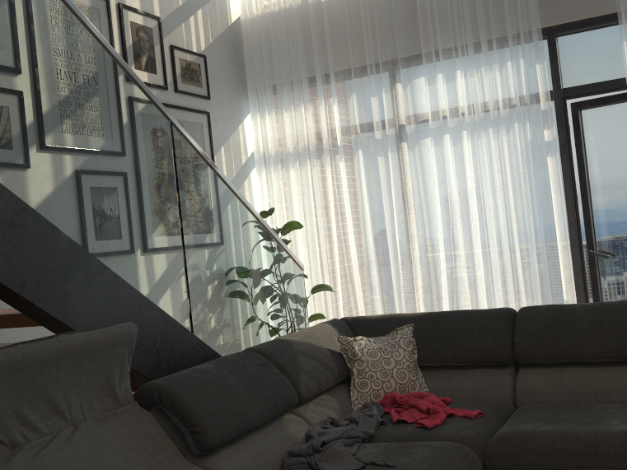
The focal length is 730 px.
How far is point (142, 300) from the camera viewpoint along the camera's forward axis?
9.11ft

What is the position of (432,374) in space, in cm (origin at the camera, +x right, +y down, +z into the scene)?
(57, 67, 350)

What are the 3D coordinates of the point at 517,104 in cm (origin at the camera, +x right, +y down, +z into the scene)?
(138, -89, 488)

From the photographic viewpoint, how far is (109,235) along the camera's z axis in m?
2.72

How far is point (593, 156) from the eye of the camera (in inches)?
202

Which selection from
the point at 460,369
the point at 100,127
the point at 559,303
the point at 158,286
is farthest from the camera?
the point at 559,303

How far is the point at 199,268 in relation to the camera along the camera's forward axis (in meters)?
3.19

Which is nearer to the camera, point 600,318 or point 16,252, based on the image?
point 16,252

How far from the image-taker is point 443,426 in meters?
2.86

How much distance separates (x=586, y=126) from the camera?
5.14 meters

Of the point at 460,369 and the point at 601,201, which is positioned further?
the point at 601,201

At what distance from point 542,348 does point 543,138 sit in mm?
2118

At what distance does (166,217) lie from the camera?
9.92 feet

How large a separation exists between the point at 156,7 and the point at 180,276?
8.64 ft

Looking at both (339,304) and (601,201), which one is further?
(339,304)

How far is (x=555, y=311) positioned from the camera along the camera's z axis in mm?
3366

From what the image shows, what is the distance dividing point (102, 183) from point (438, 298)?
3131 mm

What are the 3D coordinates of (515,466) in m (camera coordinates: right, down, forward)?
(0.72, 0.83, 2.61)

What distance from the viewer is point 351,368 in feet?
11.1

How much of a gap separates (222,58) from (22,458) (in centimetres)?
412

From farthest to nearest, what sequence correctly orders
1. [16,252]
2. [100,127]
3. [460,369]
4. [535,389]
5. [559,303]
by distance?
[559,303], [460,369], [535,389], [100,127], [16,252]

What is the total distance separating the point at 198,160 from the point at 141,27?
1.96 meters

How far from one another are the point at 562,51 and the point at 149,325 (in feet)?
11.9
